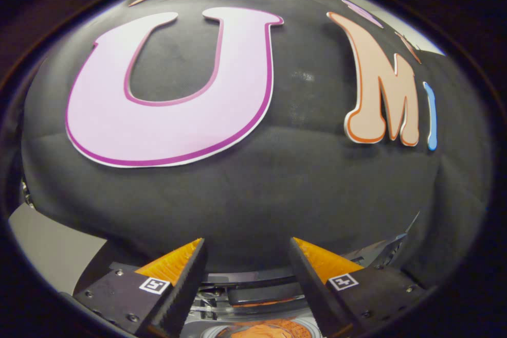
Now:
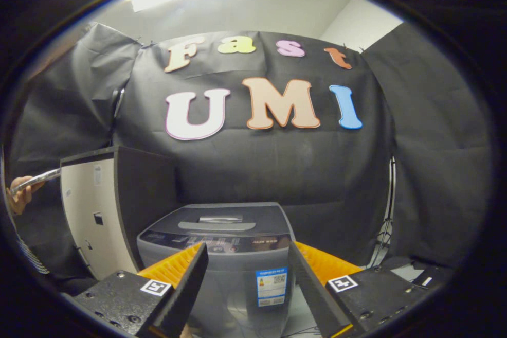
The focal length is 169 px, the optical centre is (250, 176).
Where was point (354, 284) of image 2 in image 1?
on the gripper
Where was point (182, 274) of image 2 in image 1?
on the gripper
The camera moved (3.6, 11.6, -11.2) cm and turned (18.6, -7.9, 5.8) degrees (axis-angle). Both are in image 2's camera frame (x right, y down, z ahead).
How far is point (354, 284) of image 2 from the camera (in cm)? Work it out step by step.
In image 1: it moves with the camera, so can't triangulate
Depth by eye ≈ 5.8 cm
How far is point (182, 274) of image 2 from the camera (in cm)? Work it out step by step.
In image 1: it moves with the camera, so can't triangulate
Depth by eye ≈ 8.6 cm
